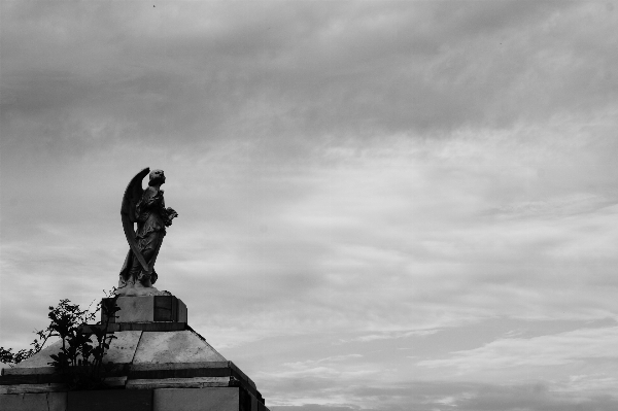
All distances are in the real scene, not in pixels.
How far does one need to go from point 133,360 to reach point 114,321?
1.30 meters

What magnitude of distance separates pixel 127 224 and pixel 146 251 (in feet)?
2.22

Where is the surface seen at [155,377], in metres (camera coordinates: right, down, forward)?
(-2.64, 2.95, 16.89)

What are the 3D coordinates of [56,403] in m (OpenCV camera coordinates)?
(-4.33, 3.39, 16.84)

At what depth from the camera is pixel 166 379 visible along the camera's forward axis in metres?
16.9

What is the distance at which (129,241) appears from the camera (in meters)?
19.2

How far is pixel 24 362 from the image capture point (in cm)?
1739

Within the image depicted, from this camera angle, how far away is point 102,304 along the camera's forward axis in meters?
18.2

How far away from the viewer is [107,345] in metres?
16.9

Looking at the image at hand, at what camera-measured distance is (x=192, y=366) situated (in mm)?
16953

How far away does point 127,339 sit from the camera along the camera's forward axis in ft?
58.0

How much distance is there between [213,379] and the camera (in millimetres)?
16812

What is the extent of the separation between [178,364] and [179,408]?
0.79 m

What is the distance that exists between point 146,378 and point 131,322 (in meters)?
1.55

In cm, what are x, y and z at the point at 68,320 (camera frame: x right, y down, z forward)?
(-425, 204, 1738)

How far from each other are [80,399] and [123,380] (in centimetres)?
76

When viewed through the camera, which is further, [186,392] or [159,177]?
[159,177]

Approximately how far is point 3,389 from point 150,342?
264 cm

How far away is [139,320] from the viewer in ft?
59.8
